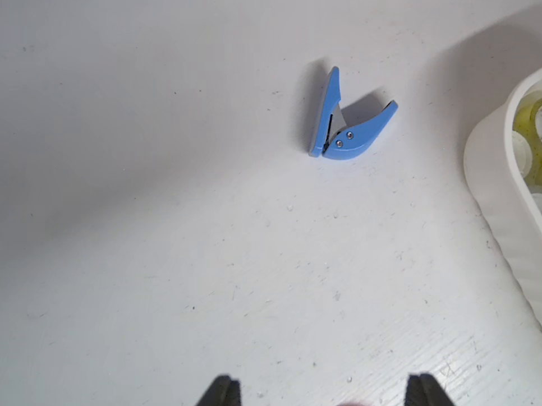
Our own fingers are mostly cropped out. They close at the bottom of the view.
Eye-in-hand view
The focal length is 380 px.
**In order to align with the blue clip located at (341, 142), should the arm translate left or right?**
right

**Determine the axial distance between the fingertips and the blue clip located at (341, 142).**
16.8 cm

